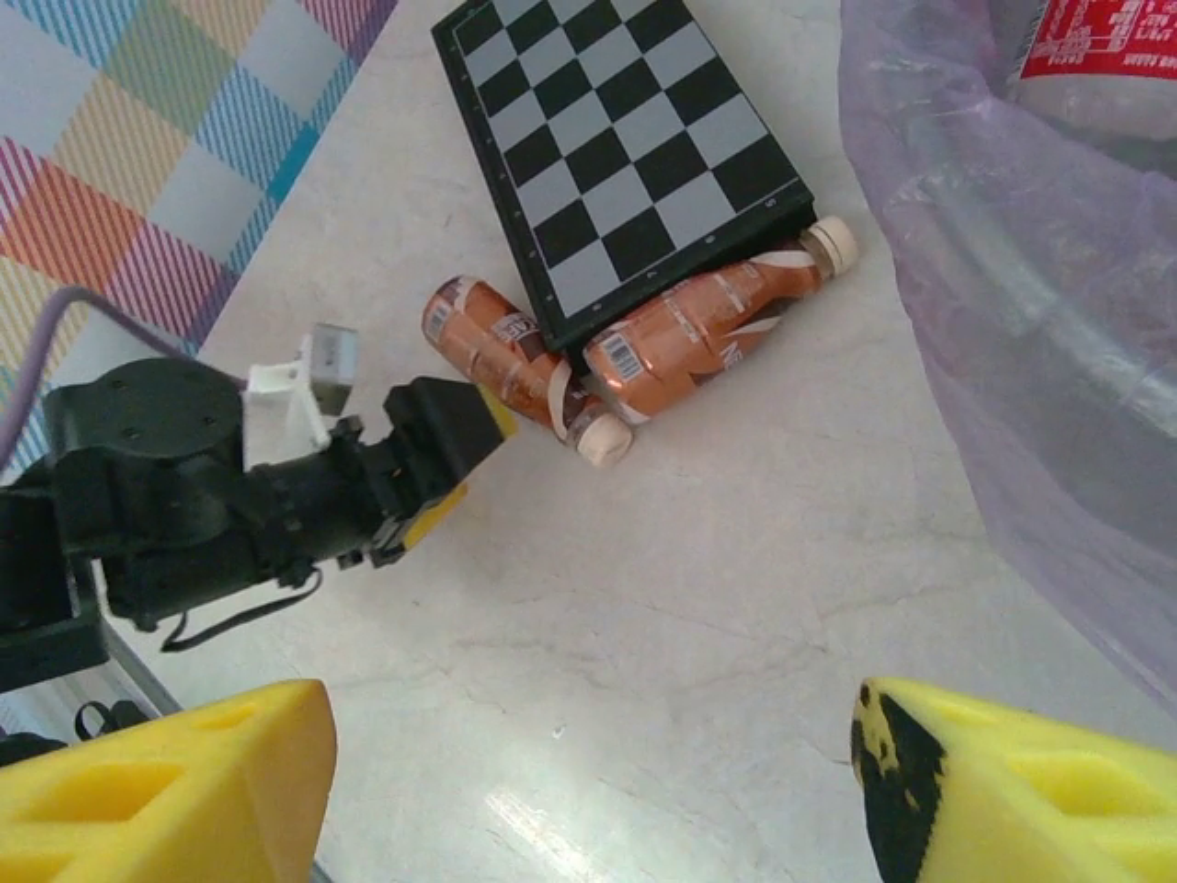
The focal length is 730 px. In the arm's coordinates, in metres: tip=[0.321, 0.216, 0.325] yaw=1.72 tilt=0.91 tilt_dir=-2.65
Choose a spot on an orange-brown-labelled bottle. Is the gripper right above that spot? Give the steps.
Orange-brown-labelled bottle: at (701, 330)
Going straight down, the gripper lands at: (842, 723)
Error right in the picture ≈ -0.041 m
Error up in the picture ≈ 0.204 m
Picture right, in the arm's axes = (cos(yaw), sin(yaw)) = (cos(1.72), sin(1.72)) = (-0.149, 0.989)
Picture up, in the arm's axes = (-sin(yaw), cos(yaw)) = (-0.989, -0.149)
Move = error right × picture right + error up × picture up = -0.041 × (-0.149, 0.989) + 0.204 × (-0.989, -0.149) = (-0.196, -0.071) m
Goal = tip + move = (0.321, 0.216) + (-0.196, -0.071) = (0.125, 0.145) m
Length of the move = √((-0.196)² + (-0.071)²) = 0.208 m
Lined up (within 0.02 m)? 0.208 ≥ 0.02, so no
